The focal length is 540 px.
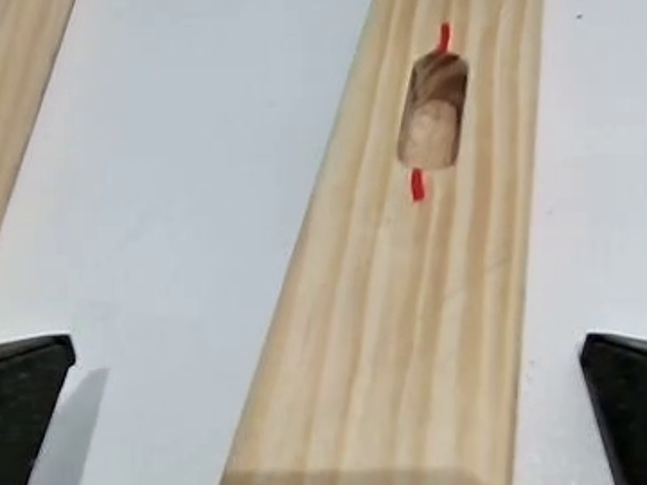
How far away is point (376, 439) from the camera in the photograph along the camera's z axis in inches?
2.89

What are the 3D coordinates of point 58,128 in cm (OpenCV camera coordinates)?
(-7.1, -3.0, 15.3)

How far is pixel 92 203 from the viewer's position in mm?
134

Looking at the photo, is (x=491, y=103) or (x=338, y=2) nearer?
(x=491, y=103)

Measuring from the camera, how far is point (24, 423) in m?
0.080

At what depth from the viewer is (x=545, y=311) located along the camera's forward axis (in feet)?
0.325

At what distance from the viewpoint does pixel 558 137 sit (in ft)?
0.404

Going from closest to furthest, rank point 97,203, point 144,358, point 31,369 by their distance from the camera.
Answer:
point 31,369, point 144,358, point 97,203

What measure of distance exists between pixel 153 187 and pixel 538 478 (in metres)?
0.103

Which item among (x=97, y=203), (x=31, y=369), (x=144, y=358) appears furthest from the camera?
(x=97, y=203)

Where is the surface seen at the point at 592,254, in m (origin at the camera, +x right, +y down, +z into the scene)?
(0.051, 0.002, 0.104)

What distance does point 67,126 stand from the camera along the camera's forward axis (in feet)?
0.503

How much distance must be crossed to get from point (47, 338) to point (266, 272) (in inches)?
1.68

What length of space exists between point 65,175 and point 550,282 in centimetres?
11.7

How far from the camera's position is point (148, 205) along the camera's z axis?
0.428ft

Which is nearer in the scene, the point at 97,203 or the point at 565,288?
the point at 565,288

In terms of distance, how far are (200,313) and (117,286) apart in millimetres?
21

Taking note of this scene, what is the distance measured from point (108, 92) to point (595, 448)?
147 mm

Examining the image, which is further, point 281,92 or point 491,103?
point 281,92

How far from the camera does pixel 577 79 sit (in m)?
0.131

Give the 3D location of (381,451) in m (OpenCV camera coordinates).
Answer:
(0.008, 0.029, 0.072)

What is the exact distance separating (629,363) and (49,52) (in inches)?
6.75

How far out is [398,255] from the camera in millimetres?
91
